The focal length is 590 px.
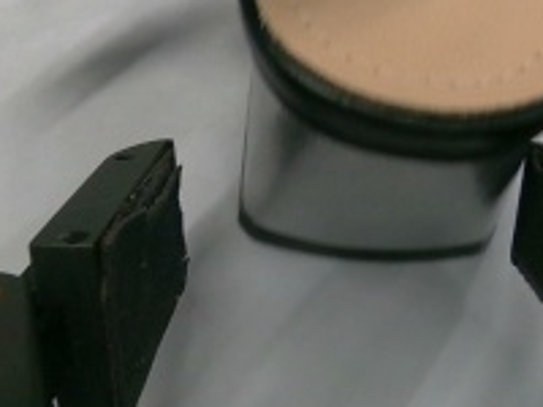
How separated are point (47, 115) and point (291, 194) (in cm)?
6.2

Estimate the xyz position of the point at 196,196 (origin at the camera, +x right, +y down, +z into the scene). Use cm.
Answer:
(-1.5, -0.1, 12.3)

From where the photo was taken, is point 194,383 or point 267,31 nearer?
point 267,31

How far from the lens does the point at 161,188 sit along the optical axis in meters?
0.091

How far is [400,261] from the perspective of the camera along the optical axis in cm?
11.8

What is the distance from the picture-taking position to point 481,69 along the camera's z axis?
74 millimetres

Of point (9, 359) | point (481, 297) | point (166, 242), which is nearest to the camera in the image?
point (9, 359)

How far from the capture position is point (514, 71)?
7.4 centimetres

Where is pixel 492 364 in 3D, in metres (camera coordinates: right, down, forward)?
(0.043, 0.031, 0.111)

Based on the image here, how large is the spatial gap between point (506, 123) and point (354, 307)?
0.176ft

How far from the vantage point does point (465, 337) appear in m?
0.112

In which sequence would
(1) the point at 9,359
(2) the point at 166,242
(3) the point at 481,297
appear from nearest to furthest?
(1) the point at 9,359 < (2) the point at 166,242 < (3) the point at 481,297

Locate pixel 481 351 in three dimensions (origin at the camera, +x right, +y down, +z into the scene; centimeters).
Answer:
(4.1, 2.9, 11.2)

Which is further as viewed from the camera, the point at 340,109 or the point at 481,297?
the point at 481,297

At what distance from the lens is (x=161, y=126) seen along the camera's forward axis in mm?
129

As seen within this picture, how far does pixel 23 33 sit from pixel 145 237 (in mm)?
79

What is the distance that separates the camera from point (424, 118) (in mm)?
71

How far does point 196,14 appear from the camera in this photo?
141 mm

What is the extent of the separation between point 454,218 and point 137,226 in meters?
0.053

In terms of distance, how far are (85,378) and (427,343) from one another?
0.213ft

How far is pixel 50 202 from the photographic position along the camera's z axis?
0.121m

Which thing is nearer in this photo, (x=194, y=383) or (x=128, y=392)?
(x=128, y=392)

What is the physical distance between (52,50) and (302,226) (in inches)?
2.86
